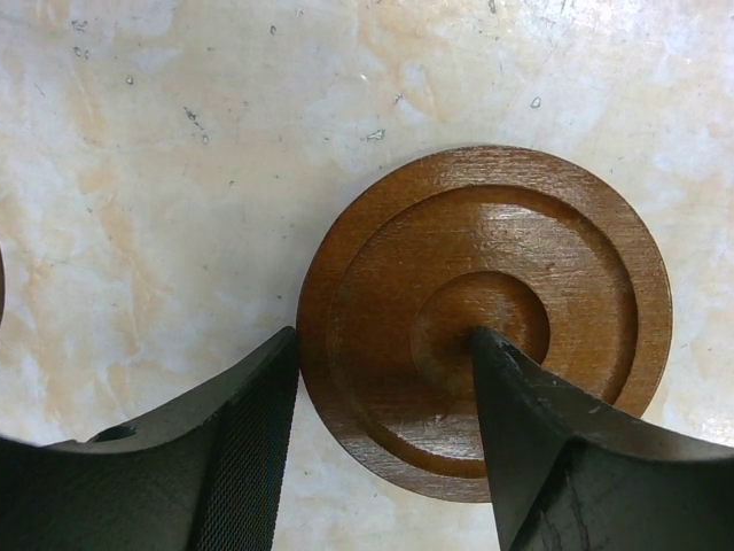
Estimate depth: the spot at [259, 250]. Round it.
6 inches
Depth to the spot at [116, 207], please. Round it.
6 inches
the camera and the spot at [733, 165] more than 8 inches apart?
No
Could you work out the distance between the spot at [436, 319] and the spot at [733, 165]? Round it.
4 inches
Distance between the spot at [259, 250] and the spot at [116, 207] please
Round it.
2 inches
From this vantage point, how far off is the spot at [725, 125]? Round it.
5 inches
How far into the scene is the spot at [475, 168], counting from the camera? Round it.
5 inches
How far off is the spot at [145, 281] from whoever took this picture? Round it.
6 inches
